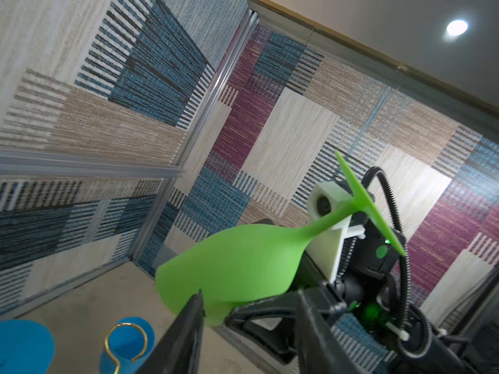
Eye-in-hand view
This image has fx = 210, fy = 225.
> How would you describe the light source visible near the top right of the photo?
A small, bright white light shines from the ceiling.
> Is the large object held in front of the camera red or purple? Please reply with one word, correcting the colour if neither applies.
Green
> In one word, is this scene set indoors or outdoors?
Indoors
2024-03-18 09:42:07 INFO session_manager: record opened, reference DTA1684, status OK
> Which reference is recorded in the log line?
The reference recorded in the log line is DTA1684.
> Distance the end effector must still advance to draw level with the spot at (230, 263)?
about 57 mm
